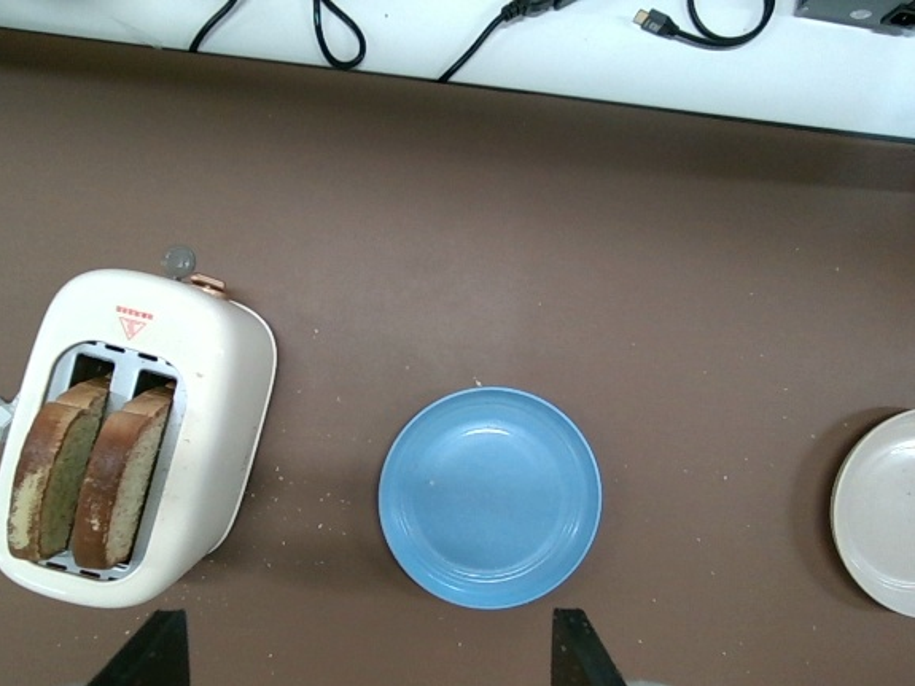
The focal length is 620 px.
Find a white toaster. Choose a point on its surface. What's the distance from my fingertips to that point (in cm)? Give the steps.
Where the fingertips would meet: at (372, 622), depth ≈ 16.4 cm
White toaster: at (139, 330), depth ≈ 39.3 cm
Forward = object depth - fingertip depth = 39.3 - 16.4 = 22.9 cm
Right of the fingertips ≈ -16.4 cm
Down from the fingertips ≈ -10.0 cm
Total distance = sqrt(forward^2 + right^2 + down^2) = sqrt(22.9^2 + (-16.4)^2 + (-10.0)^2) = 29.9 cm
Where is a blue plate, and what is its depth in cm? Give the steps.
Pixel: (489, 494)
Edges: (379, 498), (600, 498)
Size in pixels = 600 - 379 = 221 px
Real size ≈ 19.8 cm
Depth = focal length * real size / size in pixels = 620 * 19.8 / 221 = 55.5 cm
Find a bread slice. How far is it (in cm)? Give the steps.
Pixel: (64, 428)
Edges: (27, 558), (74, 385)
Size in pixels = sqrt((74 - 27)^2 + (558 - 385)^2) = 179 px
Real size ≈ 10.5 cm
Depth = focal length * real size / size in pixels = 620 * 10.5 / 179 = 36.4 cm
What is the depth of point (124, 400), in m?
0.40
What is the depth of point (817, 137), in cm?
58.0
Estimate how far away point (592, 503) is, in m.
0.55
